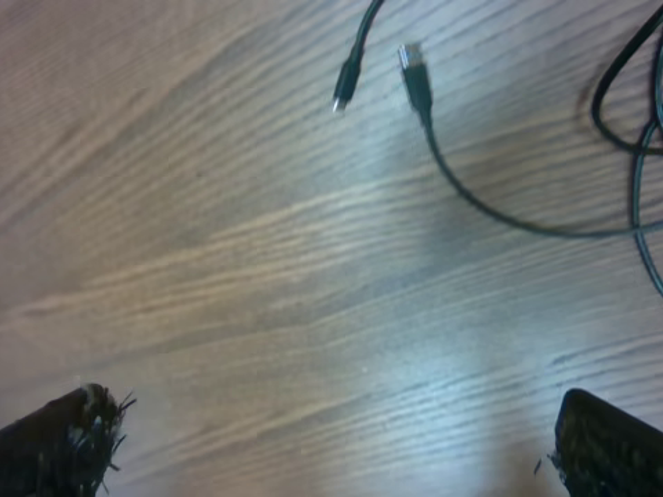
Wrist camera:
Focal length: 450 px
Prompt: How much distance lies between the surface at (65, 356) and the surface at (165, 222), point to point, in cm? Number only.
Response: 19.2

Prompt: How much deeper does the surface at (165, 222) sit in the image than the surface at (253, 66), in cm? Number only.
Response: 5.7

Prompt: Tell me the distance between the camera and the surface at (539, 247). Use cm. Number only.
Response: 29.3

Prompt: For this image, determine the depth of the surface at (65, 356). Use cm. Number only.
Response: 43.7

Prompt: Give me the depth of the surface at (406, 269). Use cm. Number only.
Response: 32.2

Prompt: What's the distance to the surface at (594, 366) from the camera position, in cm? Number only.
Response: 30.8

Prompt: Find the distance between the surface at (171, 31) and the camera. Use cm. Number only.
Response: 31.1

